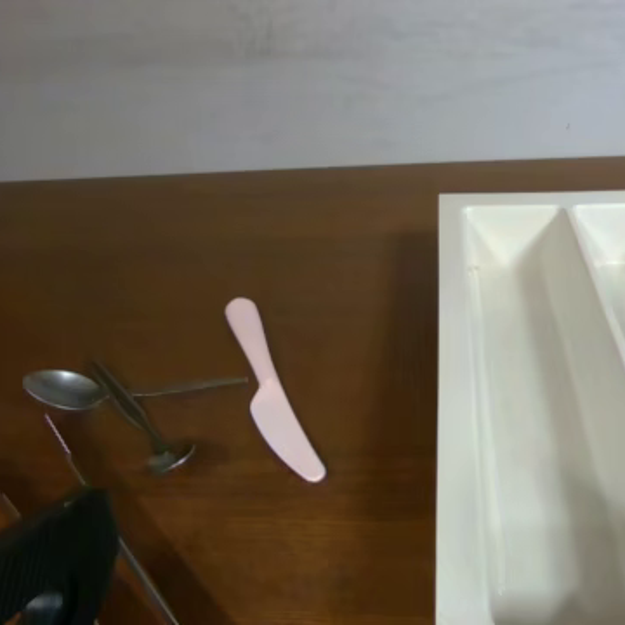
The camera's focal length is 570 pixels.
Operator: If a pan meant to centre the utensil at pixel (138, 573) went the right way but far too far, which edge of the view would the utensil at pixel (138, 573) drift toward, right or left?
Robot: right
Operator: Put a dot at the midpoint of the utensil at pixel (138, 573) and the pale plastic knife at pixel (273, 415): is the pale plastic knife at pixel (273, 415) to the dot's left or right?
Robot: right
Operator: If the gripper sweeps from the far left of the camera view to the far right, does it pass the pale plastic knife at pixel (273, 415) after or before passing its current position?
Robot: before
